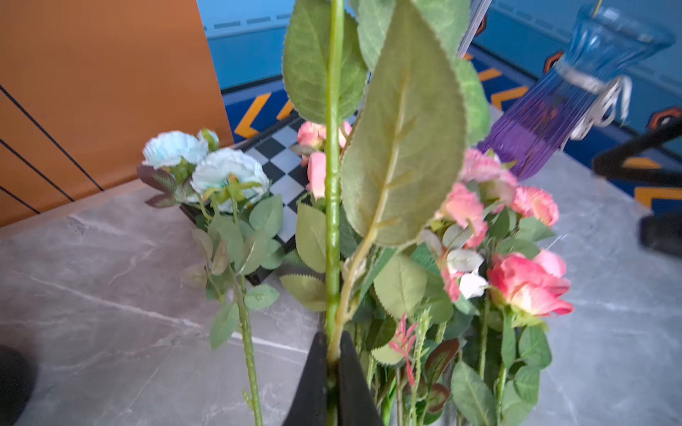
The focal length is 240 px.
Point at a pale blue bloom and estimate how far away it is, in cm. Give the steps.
Position in the image: (173, 145)
Edge pixels: (172, 131), (176, 165)
Apparent size = √((176 - 172)² + (165 - 131)²) = 34 px
True size ≈ 3.5 cm
Depth = focal length · true size / apparent size = 240 · 3.5 / 34 = 24.7 cm
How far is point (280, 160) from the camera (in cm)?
34.8
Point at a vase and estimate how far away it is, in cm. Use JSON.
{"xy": [567, 102], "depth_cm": 33.0}
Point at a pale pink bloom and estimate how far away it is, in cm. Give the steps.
Position in the image: (534, 203)
Edge pixels: (532, 216), (542, 190)
Apparent size = √((542 - 532)² + (216 - 190)²) = 28 px
True size ≈ 3.7 cm
Depth = focal length · true size / apparent size = 240 · 3.7 / 28 = 31.7 cm
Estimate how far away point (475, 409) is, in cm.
22.1
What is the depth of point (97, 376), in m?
0.225
